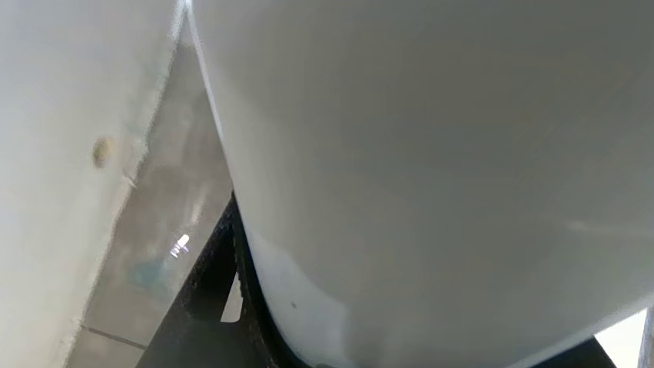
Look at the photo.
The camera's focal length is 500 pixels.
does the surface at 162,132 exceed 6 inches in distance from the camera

Yes.

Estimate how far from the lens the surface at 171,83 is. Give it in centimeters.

32.9 centimeters.

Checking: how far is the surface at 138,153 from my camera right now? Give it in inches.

12.3 inches.

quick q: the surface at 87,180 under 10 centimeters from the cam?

No.

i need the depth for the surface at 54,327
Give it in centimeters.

27.3 centimeters.

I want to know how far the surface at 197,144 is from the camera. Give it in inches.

12.5 inches.

